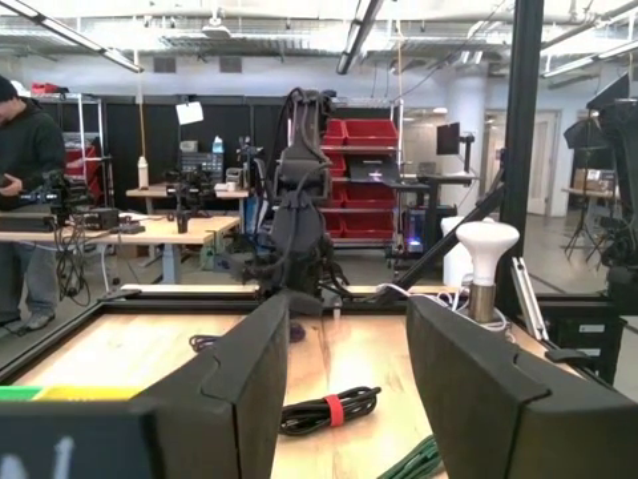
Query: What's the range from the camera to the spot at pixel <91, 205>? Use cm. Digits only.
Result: 228.9
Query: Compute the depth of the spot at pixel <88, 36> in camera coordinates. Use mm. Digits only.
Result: 4680
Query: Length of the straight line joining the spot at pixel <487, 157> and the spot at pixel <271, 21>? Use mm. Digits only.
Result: 2759
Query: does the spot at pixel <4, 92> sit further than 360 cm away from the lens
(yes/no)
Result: No.
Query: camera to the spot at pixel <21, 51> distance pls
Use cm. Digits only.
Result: 499.3
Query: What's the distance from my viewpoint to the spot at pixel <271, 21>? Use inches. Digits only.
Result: 185.3
